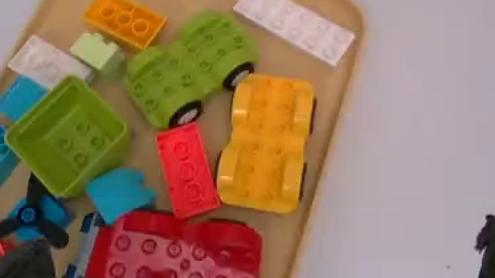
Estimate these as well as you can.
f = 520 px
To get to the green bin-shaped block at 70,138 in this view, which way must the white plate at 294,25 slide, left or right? left
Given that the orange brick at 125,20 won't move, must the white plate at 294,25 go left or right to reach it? left
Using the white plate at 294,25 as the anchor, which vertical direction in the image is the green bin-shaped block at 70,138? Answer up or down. down
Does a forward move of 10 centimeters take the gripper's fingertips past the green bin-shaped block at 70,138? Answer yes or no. no
